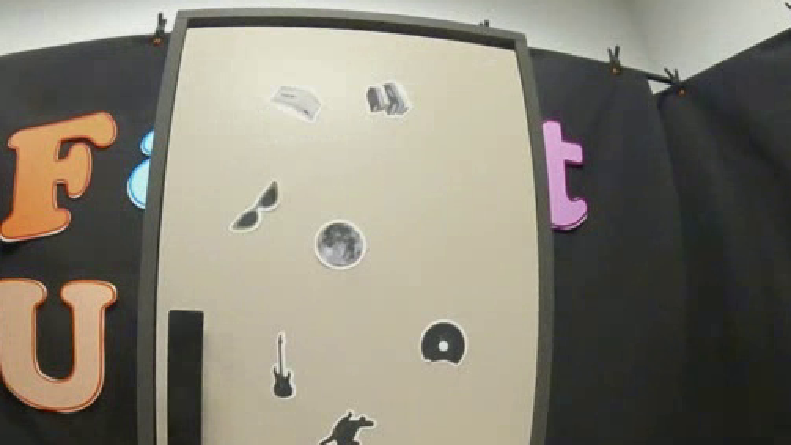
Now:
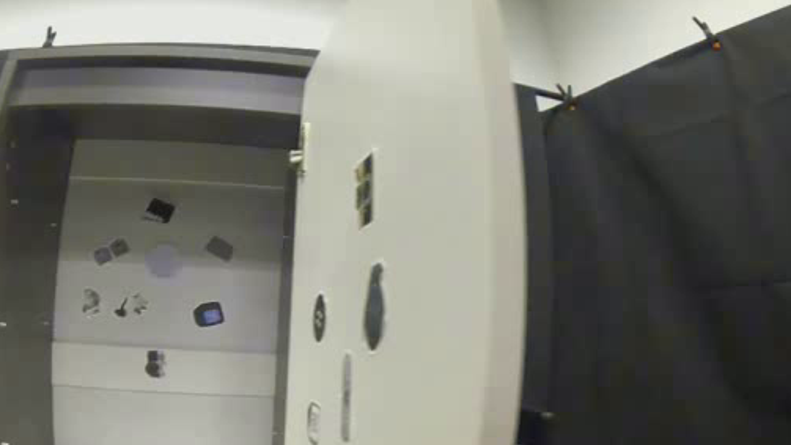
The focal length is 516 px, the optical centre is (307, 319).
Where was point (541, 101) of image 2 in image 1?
[653, 84]
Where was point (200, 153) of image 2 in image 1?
hidden
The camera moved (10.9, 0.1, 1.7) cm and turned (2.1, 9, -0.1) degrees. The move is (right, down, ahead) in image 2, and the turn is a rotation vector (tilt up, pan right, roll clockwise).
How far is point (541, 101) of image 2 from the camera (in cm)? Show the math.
In image 1: (653, 84)
Lens distortion: too large to triangulate
Depth by eye ≈ 124.6 cm
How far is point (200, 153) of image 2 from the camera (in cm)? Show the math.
In image 1: hidden, so can't triangulate
Depth by eye ≈ 75.4 cm
